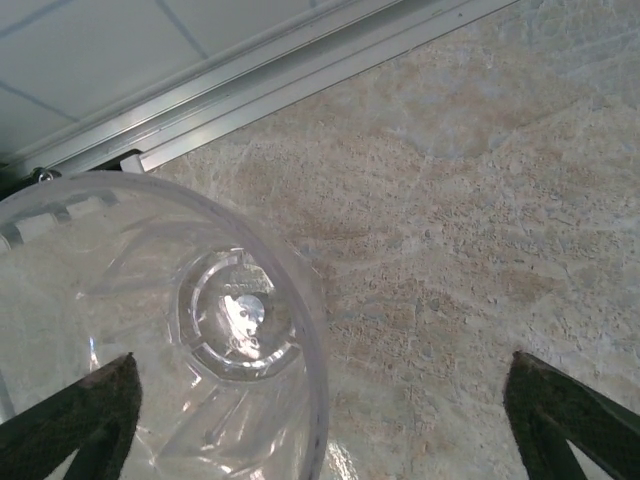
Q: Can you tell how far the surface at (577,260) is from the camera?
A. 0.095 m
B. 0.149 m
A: B. 0.149 m
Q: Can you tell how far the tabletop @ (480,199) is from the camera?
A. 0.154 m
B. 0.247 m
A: A. 0.154 m
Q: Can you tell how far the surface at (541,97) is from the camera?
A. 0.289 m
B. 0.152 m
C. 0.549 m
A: B. 0.152 m
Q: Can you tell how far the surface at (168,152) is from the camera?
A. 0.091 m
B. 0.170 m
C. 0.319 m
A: B. 0.170 m
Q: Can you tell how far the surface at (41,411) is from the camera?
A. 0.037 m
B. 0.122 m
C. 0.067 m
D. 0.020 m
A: C. 0.067 m
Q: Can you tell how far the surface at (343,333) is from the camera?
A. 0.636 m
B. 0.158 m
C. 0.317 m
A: B. 0.158 m
